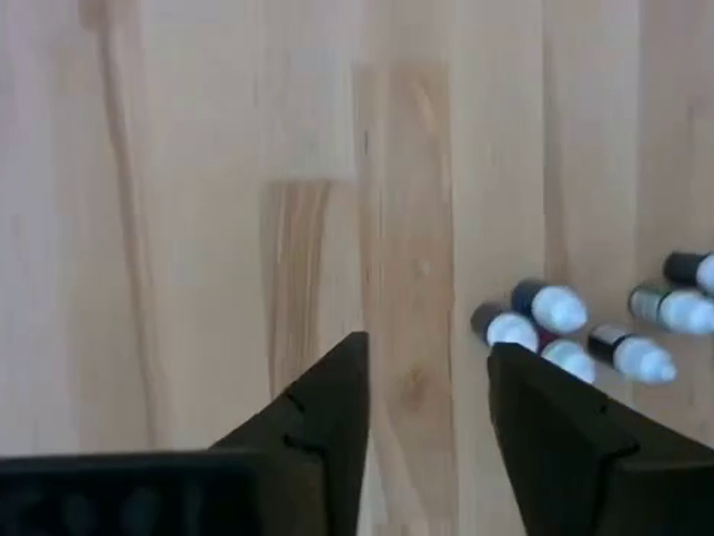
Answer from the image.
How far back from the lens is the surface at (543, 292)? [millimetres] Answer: I'd say 195 mm.
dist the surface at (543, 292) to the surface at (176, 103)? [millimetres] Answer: My estimate is 173 mm.
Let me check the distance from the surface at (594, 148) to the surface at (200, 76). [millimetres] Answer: They're about 178 mm apart.
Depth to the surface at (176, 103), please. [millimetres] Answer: Somewhere near 208 mm.
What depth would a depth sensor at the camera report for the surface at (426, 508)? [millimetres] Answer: It's about 232 mm away.
